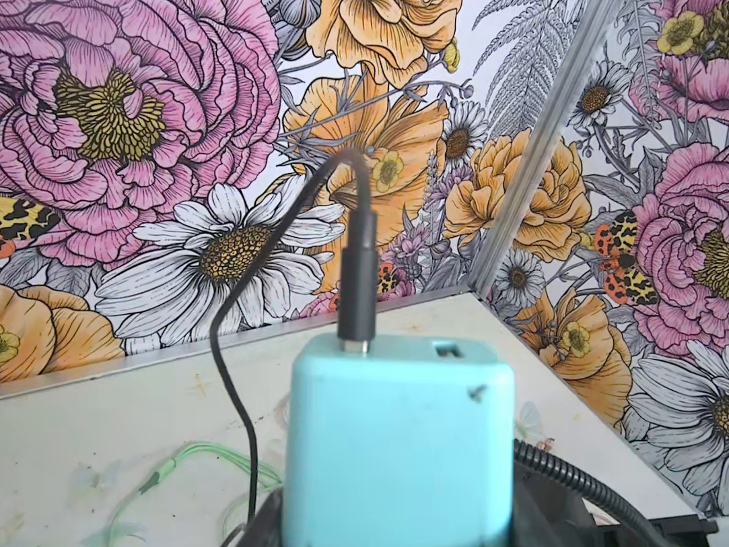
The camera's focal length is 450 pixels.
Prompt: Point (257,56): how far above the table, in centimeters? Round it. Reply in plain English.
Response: Point (257,56) is 38cm above the table.

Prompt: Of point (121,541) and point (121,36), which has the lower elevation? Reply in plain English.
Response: The one that's lower is point (121,541).

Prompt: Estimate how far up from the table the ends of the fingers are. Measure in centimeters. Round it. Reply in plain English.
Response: The tool tip's height over the table is 41cm.

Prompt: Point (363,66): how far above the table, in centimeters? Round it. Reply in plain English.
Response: Measured up from the table, point (363,66) is at 39cm.

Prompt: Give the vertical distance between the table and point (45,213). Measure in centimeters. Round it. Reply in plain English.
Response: Point (45,213) is 20cm above the table.

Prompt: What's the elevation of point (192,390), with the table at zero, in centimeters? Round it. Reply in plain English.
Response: Point (192,390) is 0cm above the table.

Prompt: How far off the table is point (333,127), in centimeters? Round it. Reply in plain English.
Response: Measured up from the table, point (333,127) is at 31cm.

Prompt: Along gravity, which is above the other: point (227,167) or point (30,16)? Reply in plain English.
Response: The one that's higher is point (30,16).

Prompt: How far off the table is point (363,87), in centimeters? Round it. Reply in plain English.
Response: Point (363,87) is 36cm above the table.

